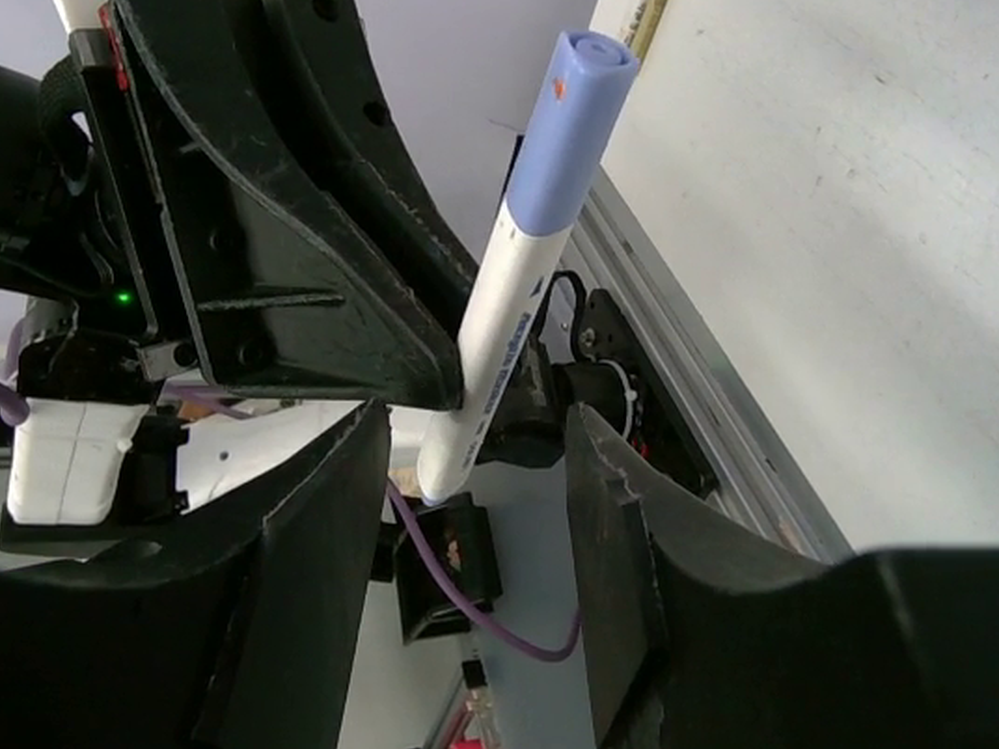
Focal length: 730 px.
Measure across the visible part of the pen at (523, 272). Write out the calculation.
Physical size ≈ 1.2 cm
Edges: (486, 257), (548, 282)
Size in pixels = √((548 - 486)² + (282 - 257)²) = 67 px
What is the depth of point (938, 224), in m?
0.315
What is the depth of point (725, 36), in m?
0.450
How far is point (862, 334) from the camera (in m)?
0.353
